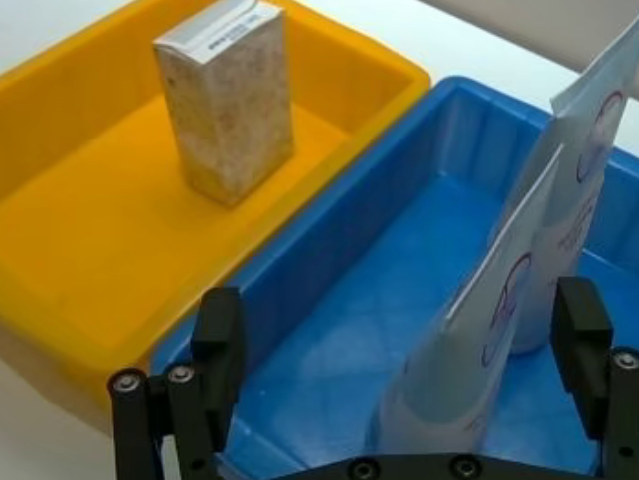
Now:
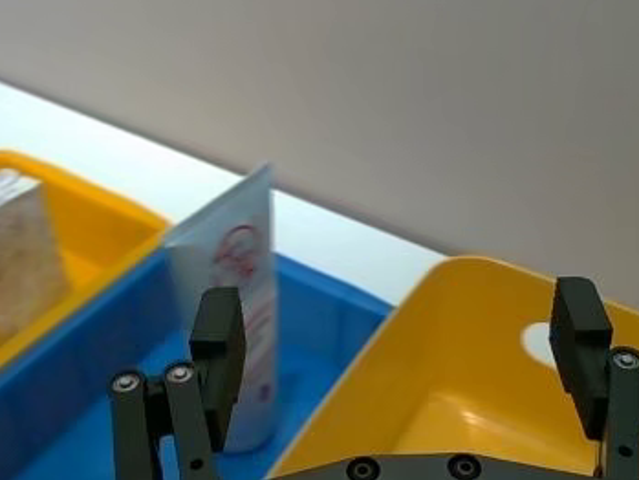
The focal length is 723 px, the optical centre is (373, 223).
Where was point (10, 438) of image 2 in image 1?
[267, 321]
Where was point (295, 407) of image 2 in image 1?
hidden
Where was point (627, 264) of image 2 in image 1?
out of view
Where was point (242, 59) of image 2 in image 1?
out of view
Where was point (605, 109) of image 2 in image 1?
out of view
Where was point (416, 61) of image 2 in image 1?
out of view
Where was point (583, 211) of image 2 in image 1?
out of view
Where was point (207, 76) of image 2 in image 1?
out of view
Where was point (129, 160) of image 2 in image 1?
out of view
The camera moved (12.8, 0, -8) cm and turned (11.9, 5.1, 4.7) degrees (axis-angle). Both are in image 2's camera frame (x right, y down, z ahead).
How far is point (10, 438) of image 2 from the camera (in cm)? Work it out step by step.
Match in image 1: (267, 321)
Lens distortion: small
Without the rotation = (267, 321) rotated by (-11.9, -5.1, -4.7) degrees = (208, 496)
Parallax in x = 208 - 10 = 198 px
Pixels from centre = 208 - 373 = -165 px
Depth = (focal length × move right - pixels from centre × move ahead) / parallax = (723 × 12.8 - (-165) × (-8)) / 198 = (9254.4 - 1320) / 198 = 7934.4 / 198 = 40.1 cm
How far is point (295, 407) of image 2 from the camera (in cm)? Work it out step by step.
Match in image 1: hidden, so can't triangulate
Depth ≈ 47.1 cm
